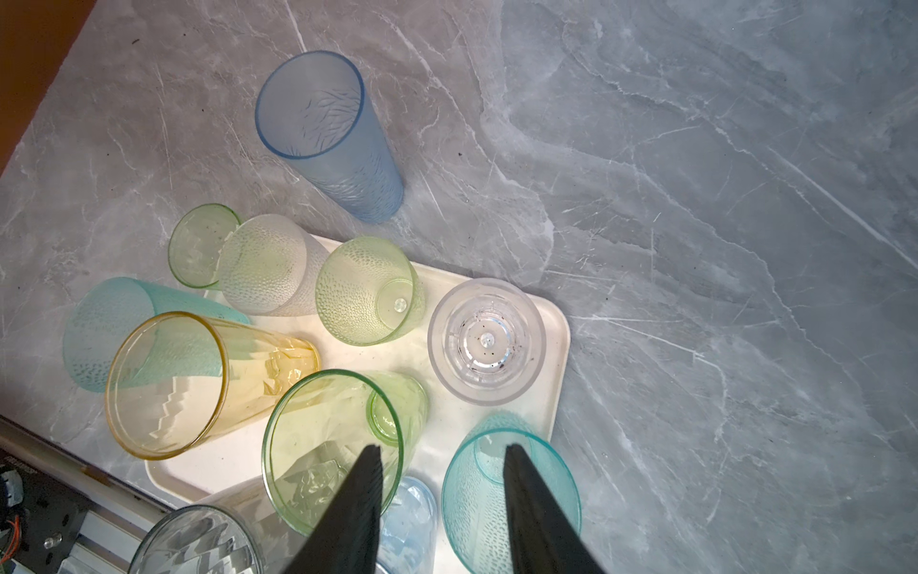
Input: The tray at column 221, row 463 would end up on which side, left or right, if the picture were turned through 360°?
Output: left
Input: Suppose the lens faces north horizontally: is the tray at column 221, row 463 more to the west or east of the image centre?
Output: west
